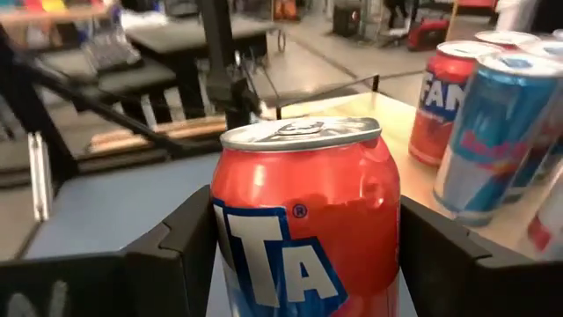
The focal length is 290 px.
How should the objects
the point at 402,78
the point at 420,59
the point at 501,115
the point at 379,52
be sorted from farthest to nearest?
the point at 379,52 > the point at 420,59 > the point at 402,78 > the point at 501,115

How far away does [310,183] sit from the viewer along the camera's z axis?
0.250 ft

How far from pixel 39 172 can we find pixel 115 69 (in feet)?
1.773

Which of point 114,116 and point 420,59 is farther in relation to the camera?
point 420,59

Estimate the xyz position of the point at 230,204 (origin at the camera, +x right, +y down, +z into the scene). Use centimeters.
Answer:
(-1.6, 1.3, 8.1)

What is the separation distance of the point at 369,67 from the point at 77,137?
10.872ft

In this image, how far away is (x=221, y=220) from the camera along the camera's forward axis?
87mm

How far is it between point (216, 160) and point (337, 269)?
0.550 metres

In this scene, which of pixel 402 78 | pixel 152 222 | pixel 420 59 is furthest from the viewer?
pixel 420 59

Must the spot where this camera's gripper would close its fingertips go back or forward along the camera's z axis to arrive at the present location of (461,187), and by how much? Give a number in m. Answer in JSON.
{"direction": "forward", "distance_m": 0.133}

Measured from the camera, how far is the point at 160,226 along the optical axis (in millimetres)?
74

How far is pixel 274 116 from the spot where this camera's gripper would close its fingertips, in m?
0.590

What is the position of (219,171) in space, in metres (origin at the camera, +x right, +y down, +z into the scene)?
(-0.021, 0.003, 0.090)

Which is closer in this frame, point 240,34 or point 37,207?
point 37,207

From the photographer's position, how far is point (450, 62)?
0.898 ft

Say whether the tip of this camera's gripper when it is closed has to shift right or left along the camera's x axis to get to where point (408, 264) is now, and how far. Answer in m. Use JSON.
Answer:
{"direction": "right", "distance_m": 0.030}

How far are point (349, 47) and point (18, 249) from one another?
174.04 inches

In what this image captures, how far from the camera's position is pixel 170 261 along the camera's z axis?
6.0cm

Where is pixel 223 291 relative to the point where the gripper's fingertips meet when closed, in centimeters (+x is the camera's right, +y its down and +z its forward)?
(-8.9, 14.8, 25.2)

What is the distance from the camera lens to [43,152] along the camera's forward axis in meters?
0.504

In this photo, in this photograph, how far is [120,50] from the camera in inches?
40.94

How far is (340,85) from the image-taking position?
114.92 inches

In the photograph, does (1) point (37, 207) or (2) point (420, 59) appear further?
(2) point (420, 59)

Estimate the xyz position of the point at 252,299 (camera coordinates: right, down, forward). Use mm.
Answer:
(-10, 42, 86)

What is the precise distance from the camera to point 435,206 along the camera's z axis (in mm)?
269

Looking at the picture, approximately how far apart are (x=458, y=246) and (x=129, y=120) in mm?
589

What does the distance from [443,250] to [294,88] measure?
9.611 feet
